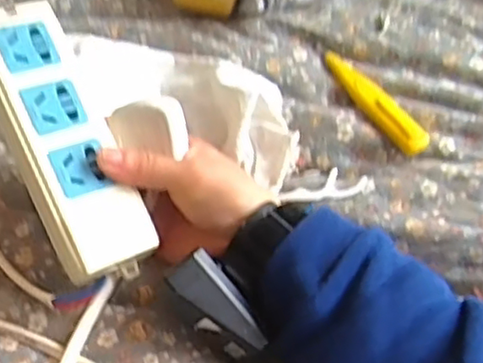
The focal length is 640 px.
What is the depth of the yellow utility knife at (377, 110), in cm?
48.1
